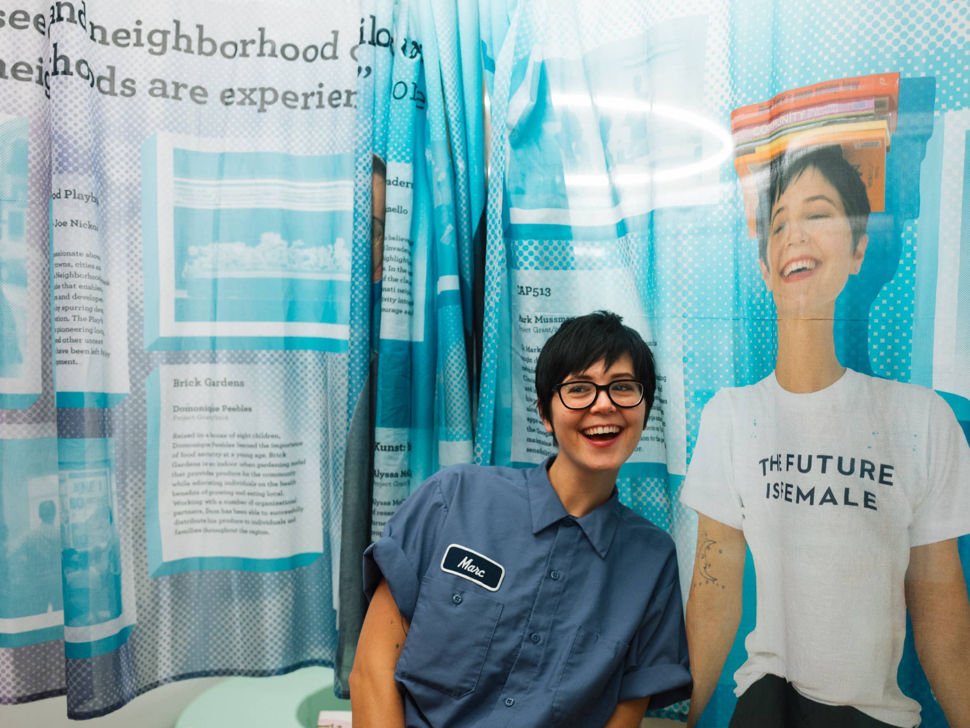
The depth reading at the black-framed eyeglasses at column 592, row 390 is 1.20 meters.
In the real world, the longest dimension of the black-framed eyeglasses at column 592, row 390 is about 0.13 meters.
